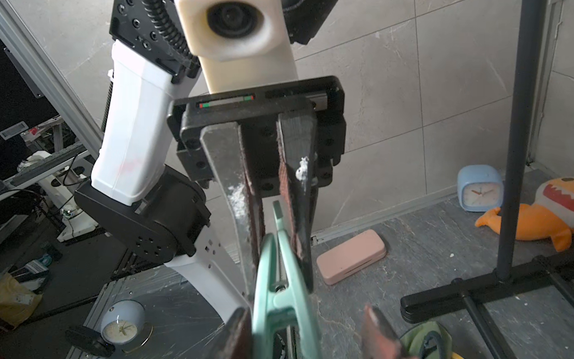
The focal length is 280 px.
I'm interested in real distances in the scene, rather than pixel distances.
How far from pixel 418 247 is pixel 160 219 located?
558 mm

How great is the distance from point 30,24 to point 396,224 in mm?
855

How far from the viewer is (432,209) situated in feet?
2.321

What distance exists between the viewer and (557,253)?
1.622 ft

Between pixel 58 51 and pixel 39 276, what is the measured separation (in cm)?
275.2

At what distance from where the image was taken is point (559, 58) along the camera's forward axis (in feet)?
1.848

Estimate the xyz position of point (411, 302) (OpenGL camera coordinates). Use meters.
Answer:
(0.236, -0.216, -0.525)

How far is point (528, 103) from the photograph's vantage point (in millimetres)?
314

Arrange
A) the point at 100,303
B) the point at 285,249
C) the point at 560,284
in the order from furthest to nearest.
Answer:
the point at 100,303 > the point at 560,284 > the point at 285,249

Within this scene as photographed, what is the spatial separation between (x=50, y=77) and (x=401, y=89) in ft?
2.375

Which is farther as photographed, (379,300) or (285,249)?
(379,300)

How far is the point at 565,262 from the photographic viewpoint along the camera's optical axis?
1.563 ft

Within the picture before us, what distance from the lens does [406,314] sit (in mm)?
531

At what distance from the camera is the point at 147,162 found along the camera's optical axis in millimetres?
307

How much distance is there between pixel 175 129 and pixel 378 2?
547 millimetres

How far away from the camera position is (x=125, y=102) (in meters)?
0.269

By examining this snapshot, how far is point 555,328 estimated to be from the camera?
44.6 centimetres

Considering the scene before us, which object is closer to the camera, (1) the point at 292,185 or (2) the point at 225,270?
(1) the point at 292,185

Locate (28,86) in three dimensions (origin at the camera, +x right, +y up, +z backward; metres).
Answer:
(-0.590, 0.201, -0.684)

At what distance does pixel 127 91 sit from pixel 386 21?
518 millimetres

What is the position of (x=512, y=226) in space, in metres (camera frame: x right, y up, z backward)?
(0.364, -0.070, -0.425)

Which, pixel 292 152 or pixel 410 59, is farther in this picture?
pixel 410 59

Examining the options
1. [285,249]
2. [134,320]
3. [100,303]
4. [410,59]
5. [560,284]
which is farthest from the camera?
[100,303]
